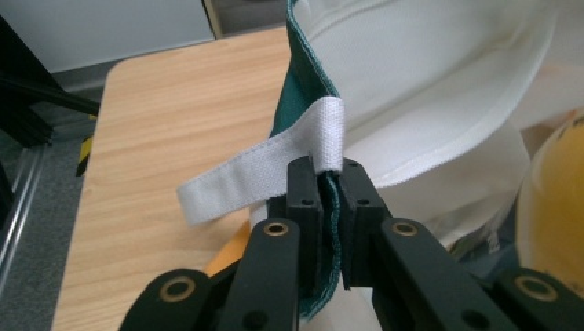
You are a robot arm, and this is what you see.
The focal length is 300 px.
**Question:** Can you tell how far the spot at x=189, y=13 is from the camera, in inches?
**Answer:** Approx. 46.3 inches.

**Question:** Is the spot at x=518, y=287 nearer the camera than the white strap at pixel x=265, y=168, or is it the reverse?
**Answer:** The spot at x=518, y=287.

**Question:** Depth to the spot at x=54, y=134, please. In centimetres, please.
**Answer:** Approx. 113.4 centimetres.

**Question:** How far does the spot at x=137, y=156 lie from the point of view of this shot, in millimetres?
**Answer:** Approx. 247 millimetres.

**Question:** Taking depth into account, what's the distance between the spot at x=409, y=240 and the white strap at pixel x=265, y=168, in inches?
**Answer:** Approx. 2.7 inches.

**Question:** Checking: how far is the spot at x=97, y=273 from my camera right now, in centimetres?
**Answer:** Approx. 19.2 centimetres.

